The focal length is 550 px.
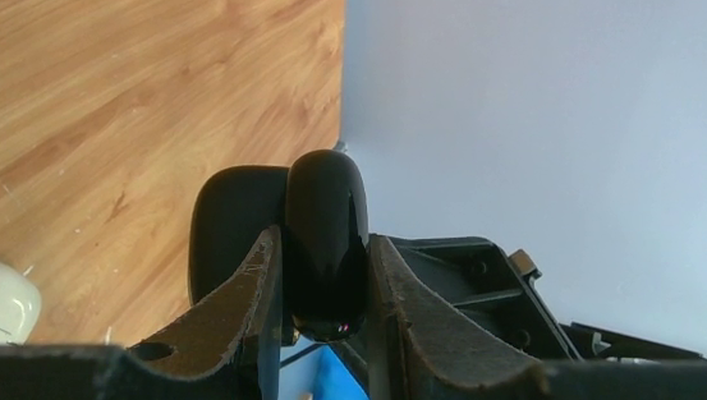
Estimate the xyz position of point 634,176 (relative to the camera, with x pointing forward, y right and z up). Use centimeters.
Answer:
(82.3, 41.2, 3.4)

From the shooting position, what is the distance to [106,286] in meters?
0.36

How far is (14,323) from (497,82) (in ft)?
2.28

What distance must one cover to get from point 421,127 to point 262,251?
76.1 centimetres

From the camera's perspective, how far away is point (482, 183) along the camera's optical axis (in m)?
0.90

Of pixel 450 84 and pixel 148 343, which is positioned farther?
pixel 450 84

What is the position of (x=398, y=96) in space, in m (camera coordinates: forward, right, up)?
(0.850, 0.068, 0.160)

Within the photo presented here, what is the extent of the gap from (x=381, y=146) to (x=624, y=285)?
46.2 cm

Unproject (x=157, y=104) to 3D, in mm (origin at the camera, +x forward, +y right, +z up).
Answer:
(367, -133, 65)

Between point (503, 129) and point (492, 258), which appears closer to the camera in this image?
point (492, 258)

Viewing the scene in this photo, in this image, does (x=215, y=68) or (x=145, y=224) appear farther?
(x=215, y=68)

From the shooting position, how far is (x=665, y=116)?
2.513 feet

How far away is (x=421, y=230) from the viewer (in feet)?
3.23

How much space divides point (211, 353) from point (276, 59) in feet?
1.67

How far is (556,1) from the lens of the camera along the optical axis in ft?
2.36

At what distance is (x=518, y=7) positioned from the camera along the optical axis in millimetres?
735

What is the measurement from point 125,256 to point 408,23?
55.3cm

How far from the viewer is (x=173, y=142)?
0.40 metres

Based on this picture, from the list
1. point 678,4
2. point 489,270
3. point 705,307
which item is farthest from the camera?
point 705,307

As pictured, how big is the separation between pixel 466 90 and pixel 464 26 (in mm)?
96

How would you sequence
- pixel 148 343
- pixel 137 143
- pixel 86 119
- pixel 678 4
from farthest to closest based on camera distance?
pixel 678 4 → pixel 137 143 → pixel 86 119 → pixel 148 343

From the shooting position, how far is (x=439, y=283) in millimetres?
107

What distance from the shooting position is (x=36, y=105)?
0.872 ft
